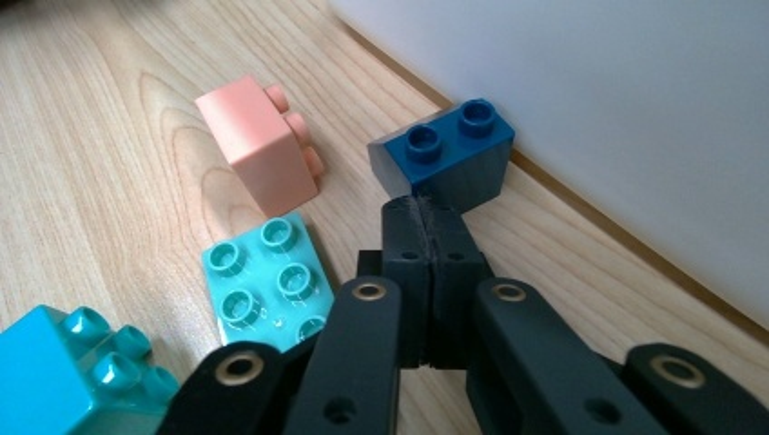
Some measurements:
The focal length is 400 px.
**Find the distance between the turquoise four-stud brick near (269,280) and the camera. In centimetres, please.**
11.0 cm

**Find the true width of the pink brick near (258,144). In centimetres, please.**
2.5 cm

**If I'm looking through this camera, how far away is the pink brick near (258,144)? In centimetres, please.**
10.7 cm

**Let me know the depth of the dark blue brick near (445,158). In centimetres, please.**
9.4 cm

